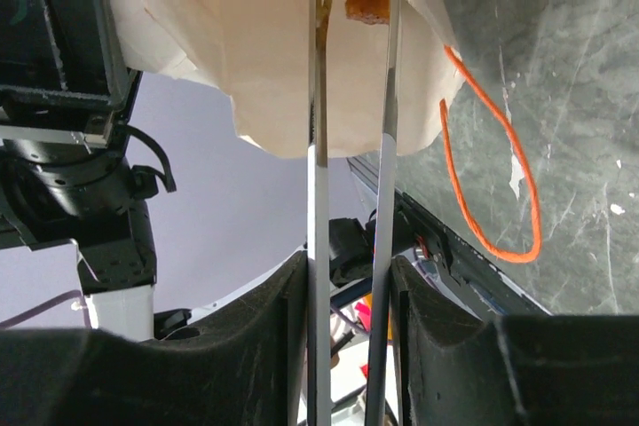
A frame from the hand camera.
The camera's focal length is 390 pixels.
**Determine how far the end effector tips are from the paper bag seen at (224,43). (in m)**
about 0.163 m

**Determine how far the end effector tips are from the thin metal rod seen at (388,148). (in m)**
about 0.046 m

